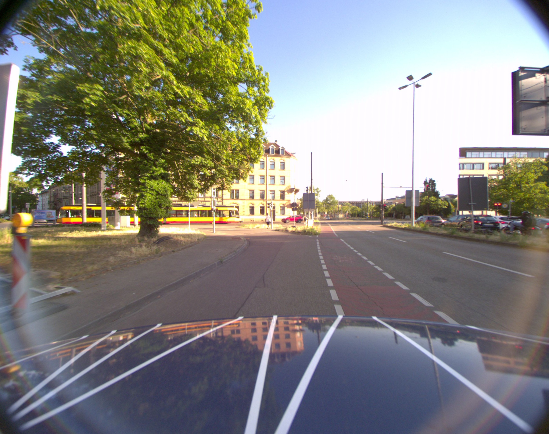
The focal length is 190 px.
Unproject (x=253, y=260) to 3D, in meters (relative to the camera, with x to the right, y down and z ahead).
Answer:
(-0.88, 1.62, 7.62)

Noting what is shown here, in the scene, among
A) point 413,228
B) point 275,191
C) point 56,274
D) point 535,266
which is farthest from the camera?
point 275,191

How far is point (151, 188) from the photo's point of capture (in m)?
8.44

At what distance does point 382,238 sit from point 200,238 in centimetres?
1204

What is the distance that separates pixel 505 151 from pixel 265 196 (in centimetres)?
7626

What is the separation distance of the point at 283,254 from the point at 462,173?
249ft

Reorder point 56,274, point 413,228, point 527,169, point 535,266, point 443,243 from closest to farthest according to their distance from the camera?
point 56,274
point 535,266
point 443,243
point 413,228
point 527,169

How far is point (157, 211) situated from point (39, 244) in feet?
17.7

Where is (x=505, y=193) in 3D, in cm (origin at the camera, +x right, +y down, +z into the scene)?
(3345, -375, 2806)

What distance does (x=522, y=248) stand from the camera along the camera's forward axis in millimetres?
7774

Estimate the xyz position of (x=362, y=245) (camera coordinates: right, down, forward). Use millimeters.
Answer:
(4807, 1435, 10724)

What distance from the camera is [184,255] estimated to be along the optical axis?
25.3 ft

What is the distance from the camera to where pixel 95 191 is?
193 ft

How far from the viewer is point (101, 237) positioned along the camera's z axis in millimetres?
11601

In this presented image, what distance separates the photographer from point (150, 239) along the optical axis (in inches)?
346

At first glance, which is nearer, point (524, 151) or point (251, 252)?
point (251, 252)

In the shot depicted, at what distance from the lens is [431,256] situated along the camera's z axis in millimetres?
7540

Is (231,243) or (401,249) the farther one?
(231,243)

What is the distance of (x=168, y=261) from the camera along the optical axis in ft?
22.2

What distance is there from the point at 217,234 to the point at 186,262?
11427mm

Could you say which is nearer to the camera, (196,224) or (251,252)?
(251,252)

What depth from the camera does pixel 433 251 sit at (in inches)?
332

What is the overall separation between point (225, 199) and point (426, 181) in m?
70.1
